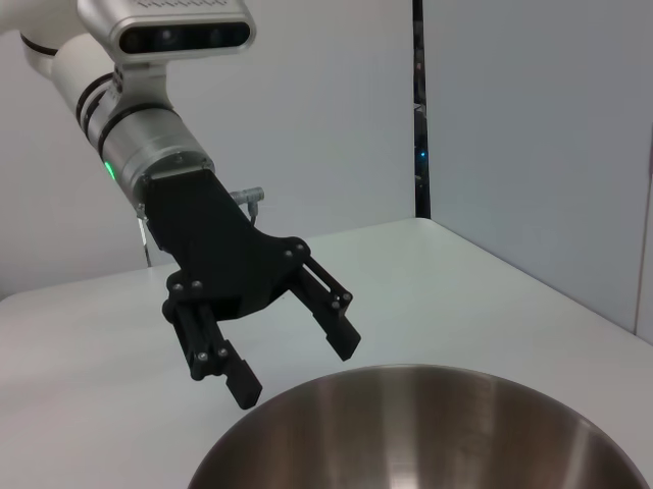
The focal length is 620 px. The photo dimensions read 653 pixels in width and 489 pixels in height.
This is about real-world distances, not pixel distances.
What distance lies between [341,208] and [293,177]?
0.089 metres

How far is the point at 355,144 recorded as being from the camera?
883 mm

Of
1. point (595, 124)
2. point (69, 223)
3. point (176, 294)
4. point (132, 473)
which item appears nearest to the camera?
point (176, 294)

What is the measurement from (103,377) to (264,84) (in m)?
0.428

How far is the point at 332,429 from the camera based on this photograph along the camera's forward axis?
0.384 metres

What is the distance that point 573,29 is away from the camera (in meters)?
0.578

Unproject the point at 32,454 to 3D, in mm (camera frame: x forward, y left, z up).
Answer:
(481, 232, -161)

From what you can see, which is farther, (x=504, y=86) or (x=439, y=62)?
(x=439, y=62)

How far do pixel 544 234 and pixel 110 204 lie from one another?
533mm

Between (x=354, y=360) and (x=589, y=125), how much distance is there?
0.312 metres

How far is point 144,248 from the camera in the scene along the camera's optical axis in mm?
830

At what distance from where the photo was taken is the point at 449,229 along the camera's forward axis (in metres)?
0.897

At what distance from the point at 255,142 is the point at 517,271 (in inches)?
14.97

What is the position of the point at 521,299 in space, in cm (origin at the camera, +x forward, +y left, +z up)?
(67.4, -20.5, -5.8)

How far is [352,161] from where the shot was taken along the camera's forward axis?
0.891 m

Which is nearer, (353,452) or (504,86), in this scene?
(353,452)

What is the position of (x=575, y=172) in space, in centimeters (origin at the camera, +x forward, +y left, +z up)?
(61.8, -24.1, 7.3)

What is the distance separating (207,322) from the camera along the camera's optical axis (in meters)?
0.345

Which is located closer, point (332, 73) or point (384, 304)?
point (384, 304)

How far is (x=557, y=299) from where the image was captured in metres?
0.667

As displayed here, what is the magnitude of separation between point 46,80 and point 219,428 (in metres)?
0.480

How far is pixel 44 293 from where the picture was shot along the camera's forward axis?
0.775 metres

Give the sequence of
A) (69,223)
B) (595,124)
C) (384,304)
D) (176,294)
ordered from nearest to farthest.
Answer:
(176,294) → (595,124) → (384,304) → (69,223)
